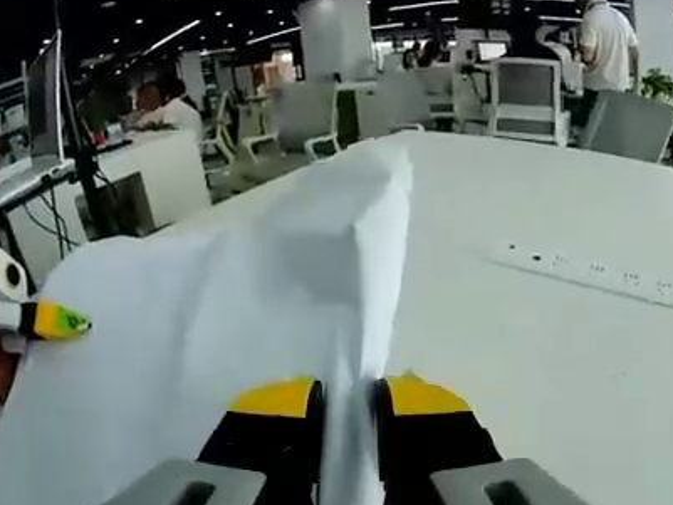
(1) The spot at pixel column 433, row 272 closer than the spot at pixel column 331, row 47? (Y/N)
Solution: Y.
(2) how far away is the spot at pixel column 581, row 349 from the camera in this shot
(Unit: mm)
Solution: 223
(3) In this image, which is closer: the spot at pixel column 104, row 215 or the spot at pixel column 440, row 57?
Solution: spot at pixel column 104, row 215
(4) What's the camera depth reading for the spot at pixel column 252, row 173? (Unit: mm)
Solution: 2156
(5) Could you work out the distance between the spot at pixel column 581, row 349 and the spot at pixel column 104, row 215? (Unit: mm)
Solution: 899
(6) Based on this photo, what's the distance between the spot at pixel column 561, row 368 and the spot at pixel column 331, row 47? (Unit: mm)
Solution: 6811
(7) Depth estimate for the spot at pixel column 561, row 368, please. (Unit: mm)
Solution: 214
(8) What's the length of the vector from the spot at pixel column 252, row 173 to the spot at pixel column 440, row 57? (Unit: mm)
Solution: 2761
